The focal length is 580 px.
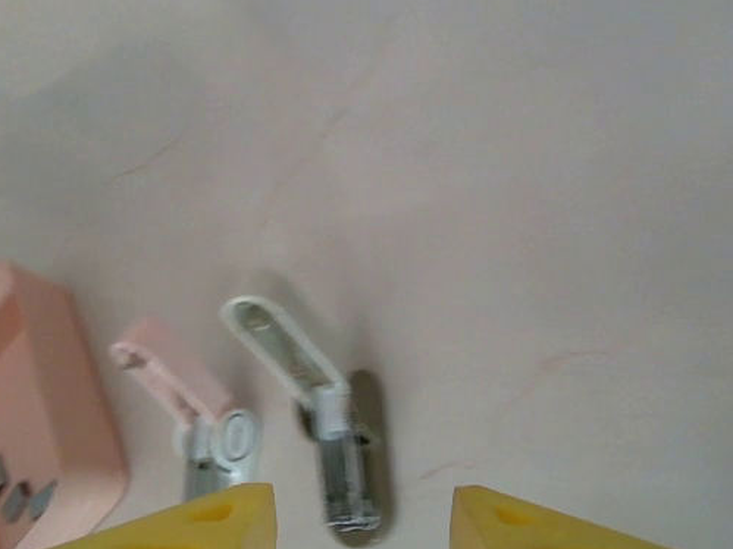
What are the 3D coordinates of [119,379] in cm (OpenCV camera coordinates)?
(-14.1, 6.0, 32.4)

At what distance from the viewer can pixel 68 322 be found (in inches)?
13.71

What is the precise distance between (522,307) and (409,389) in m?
0.054

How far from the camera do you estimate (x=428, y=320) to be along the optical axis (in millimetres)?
233

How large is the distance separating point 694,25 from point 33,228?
432 millimetres

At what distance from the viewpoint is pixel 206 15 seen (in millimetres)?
389

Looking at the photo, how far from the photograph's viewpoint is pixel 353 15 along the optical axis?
31.2 cm

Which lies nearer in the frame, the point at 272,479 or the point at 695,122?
the point at 695,122

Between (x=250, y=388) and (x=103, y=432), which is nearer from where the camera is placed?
(x=250, y=388)

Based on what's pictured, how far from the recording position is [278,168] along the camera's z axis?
0.307 metres

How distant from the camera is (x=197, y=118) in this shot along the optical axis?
1.176ft

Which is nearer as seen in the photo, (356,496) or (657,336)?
(657,336)

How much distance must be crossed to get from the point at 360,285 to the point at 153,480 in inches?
5.87

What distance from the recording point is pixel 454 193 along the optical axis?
0.244 meters

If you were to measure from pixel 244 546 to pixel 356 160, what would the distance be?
0.746 feet

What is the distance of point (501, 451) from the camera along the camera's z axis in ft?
0.661

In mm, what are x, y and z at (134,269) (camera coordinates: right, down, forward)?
(-141, -3, 348)

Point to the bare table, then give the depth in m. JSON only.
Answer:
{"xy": [594, 217], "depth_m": 0.210}
